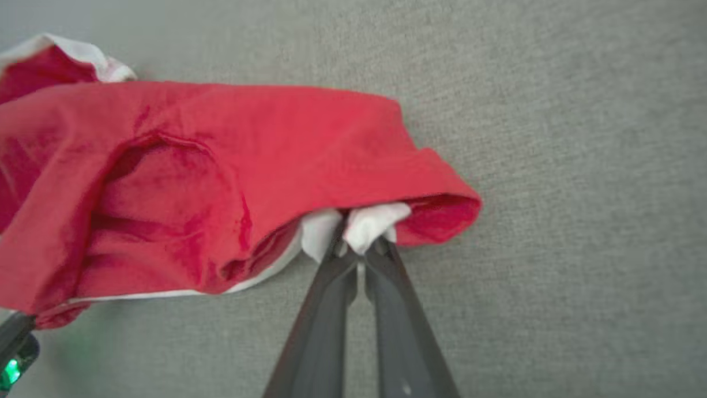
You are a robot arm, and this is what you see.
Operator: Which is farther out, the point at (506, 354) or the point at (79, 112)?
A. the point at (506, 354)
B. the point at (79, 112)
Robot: B.
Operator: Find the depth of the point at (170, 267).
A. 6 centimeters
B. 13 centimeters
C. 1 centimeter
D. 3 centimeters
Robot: B.
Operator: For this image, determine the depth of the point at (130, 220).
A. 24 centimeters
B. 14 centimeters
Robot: B.
